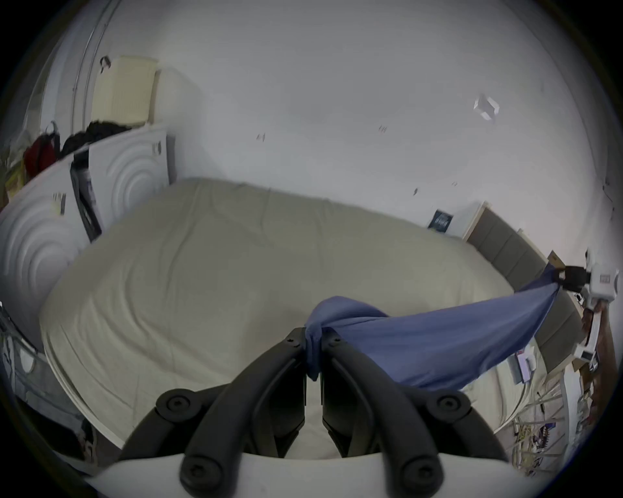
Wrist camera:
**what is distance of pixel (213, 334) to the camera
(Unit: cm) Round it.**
34 cm

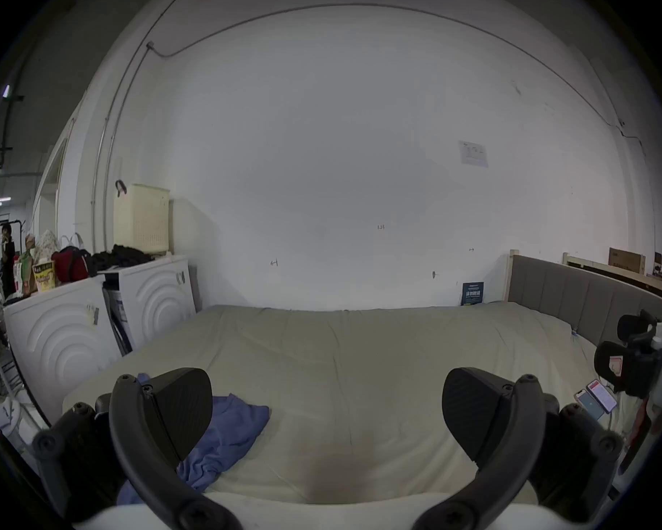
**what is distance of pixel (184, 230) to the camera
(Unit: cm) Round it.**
125 cm

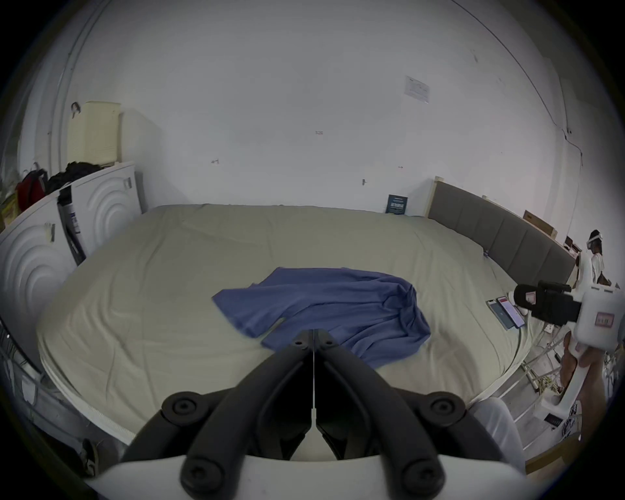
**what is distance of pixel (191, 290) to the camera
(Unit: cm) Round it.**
39 cm

